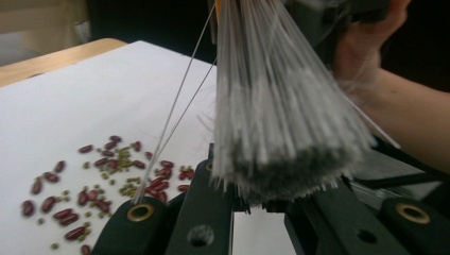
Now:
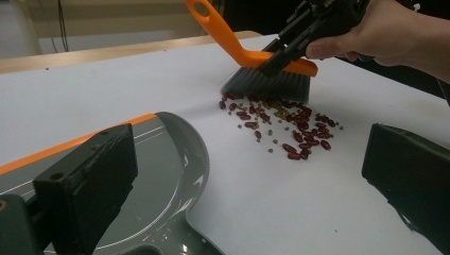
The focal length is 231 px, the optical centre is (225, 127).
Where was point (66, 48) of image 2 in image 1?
out of view
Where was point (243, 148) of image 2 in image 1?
out of view
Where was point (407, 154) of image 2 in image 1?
on the gripper
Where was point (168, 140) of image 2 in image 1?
out of view
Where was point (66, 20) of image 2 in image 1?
out of view
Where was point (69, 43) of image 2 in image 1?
out of view
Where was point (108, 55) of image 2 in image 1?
out of view
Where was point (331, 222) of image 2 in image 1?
out of view
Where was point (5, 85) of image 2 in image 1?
out of view
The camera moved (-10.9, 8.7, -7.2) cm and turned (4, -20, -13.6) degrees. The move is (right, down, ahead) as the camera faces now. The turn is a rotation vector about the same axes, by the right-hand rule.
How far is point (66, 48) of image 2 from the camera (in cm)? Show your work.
Same point in image 1: out of view, so can't triangulate
Estimated depth ≈ 129.5 cm
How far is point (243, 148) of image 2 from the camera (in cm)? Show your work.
Same point in image 1: out of view, so can't triangulate
Estimated depth ≈ 26.5 cm
